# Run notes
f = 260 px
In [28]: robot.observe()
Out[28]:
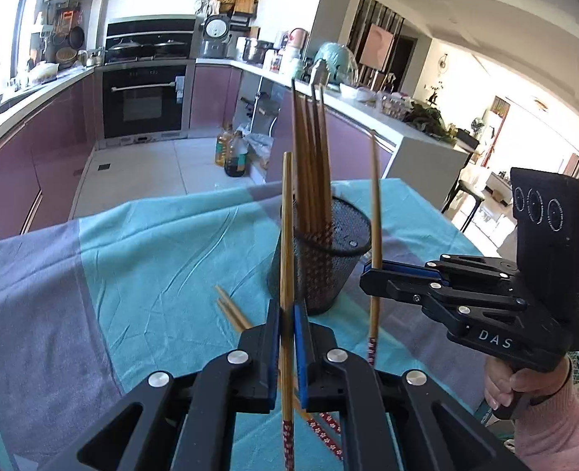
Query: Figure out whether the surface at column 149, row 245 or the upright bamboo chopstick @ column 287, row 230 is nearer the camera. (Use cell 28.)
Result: The upright bamboo chopstick @ column 287, row 230.
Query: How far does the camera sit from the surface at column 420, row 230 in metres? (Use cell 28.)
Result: Approximately 0.410 metres.
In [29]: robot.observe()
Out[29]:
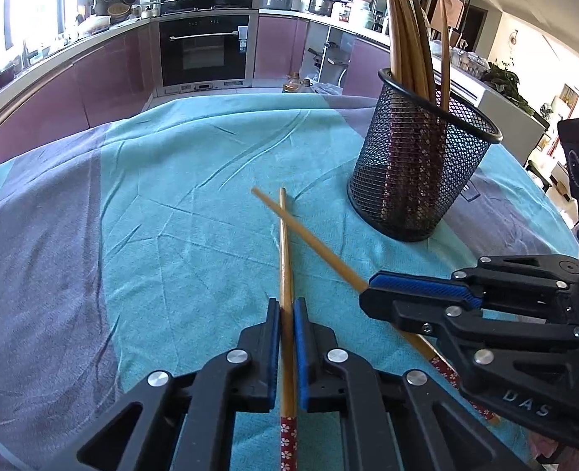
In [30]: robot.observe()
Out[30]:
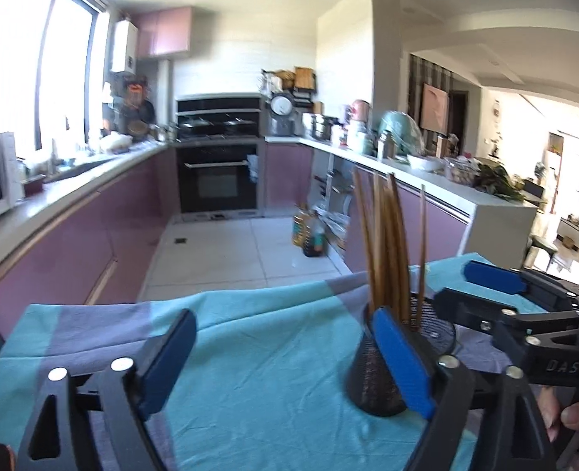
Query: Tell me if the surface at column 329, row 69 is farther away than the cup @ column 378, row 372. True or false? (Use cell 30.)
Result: True.
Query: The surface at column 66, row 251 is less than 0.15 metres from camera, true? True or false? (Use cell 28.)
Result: False.
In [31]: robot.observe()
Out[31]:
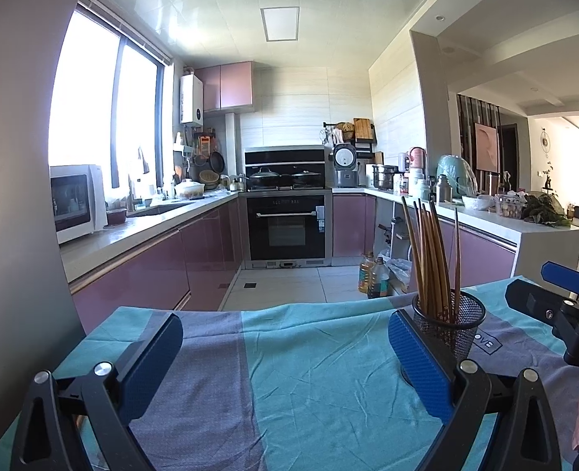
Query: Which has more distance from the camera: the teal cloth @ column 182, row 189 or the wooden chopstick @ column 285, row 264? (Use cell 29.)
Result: The teal cloth.
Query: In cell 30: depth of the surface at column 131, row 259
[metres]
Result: Approximately 1.090 metres.
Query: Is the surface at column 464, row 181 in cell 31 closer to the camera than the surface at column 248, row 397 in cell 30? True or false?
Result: False.
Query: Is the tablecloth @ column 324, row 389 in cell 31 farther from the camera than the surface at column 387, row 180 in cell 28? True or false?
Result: False.
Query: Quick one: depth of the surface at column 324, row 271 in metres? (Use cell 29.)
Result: Approximately 0.136 metres.
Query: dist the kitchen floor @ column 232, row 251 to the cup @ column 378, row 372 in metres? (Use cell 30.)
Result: Approximately 1.706 metres.
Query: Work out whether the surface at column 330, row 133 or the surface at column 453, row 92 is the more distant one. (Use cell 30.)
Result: The surface at column 453, row 92.
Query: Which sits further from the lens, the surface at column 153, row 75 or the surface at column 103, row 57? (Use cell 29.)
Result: The surface at column 153, row 75.
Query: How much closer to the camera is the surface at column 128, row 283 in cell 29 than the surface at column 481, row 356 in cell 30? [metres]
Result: 0.117 metres.
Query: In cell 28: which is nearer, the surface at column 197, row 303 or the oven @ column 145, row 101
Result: The surface at column 197, row 303.
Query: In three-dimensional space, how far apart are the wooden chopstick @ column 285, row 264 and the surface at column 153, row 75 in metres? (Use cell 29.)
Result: Approximately 2.288 metres.
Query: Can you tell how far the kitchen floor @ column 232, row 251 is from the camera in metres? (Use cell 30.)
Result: Approximately 1.832 metres.
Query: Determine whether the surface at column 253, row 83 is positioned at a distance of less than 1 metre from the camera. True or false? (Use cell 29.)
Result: False.
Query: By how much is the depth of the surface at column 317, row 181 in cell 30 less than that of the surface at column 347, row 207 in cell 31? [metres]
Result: 0.335 metres.
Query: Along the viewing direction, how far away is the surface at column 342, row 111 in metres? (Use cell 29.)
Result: Approximately 0.263 metres.
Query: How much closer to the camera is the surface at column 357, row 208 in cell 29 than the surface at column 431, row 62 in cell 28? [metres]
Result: 3.036 metres.
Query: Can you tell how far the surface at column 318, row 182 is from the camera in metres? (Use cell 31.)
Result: Approximately 2.497 metres.
